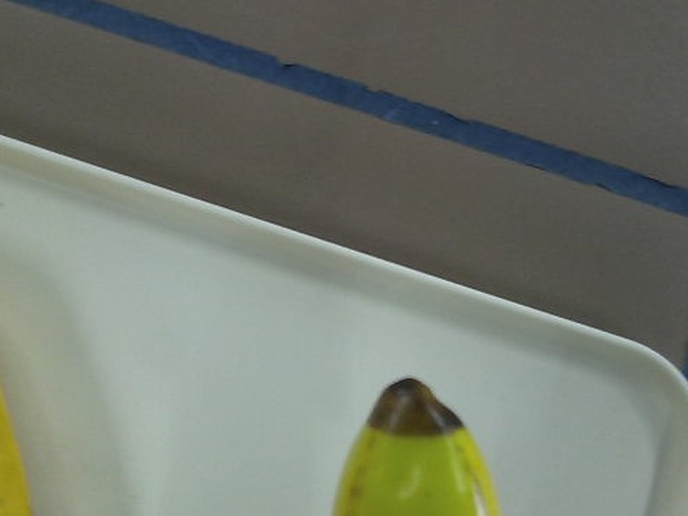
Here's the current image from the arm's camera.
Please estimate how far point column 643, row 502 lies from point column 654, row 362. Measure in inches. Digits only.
1.9
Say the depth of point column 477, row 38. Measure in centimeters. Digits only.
23.1
